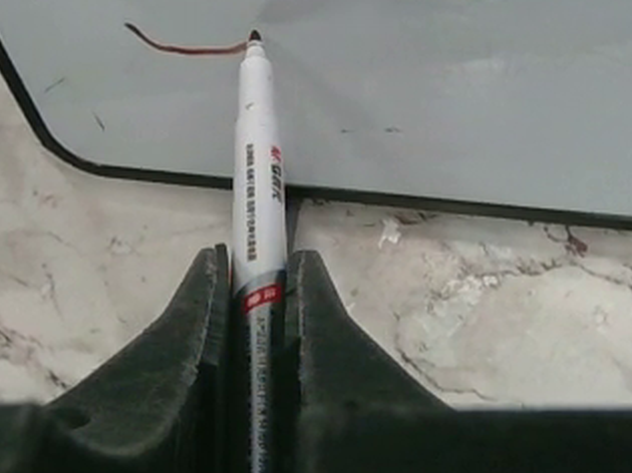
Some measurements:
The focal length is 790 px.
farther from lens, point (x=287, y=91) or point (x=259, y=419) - point (x=287, y=91)
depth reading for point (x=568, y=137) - 19.8 cm
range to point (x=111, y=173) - 26.1 cm
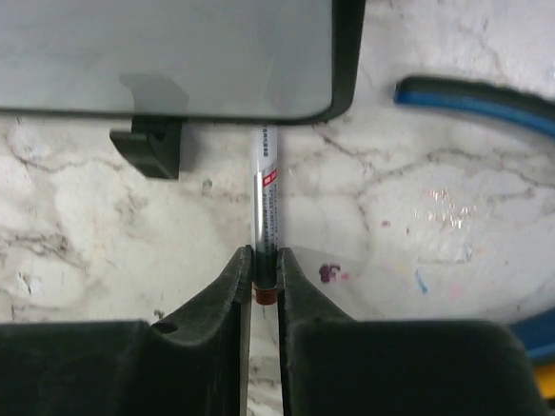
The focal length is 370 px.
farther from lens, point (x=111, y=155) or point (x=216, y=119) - point (x=111, y=155)
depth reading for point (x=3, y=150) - 16.2 cm
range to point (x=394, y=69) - 12.8 cm
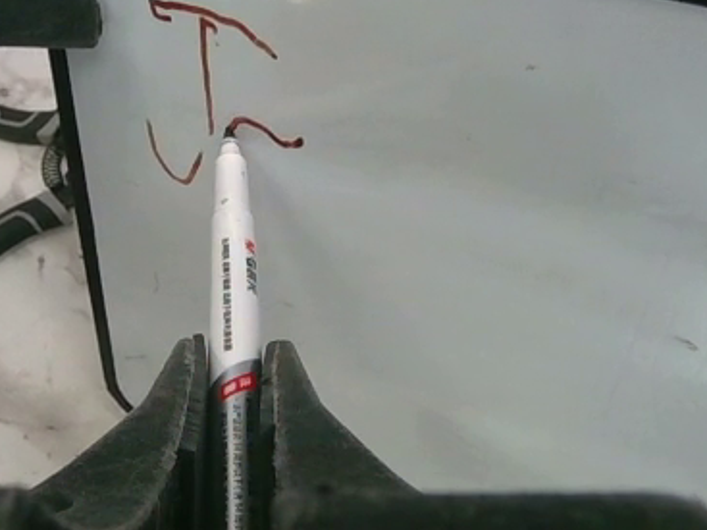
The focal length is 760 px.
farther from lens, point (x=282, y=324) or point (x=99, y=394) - point (x=99, y=394)
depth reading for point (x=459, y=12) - 15.2 cm
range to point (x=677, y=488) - 20.7 cm
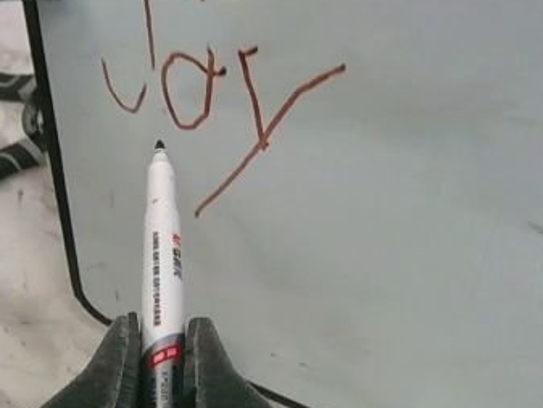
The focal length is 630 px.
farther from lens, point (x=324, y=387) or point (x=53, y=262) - point (x=53, y=262)
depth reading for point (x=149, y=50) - 20.6 cm
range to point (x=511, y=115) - 17.5 cm
